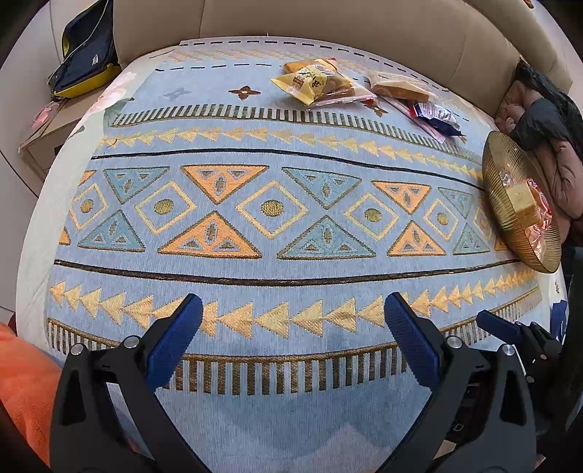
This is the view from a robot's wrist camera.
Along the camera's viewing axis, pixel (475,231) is 8.9 in out.
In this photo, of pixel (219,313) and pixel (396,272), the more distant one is pixel (396,272).
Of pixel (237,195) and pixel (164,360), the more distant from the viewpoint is pixel (237,195).
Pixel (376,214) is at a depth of 8.3 in.
